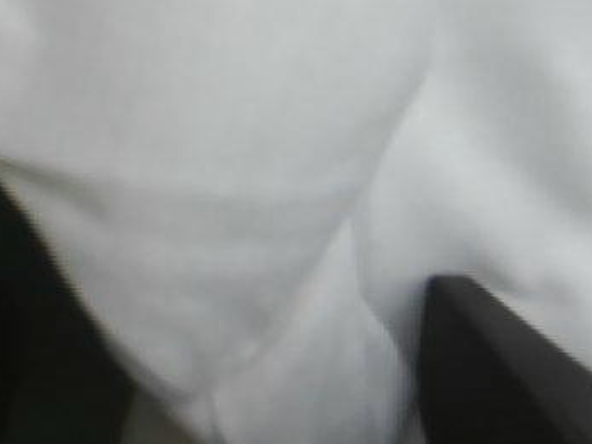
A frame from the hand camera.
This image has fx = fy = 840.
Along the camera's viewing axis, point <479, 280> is 12 centimeters out.
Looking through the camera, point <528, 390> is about 9 centimeters away.
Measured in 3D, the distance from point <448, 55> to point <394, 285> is 3 centimeters.
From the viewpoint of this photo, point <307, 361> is 11 centimeters away.
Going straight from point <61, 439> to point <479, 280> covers 6 centimeters.
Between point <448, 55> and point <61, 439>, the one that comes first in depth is point <448, 55>.
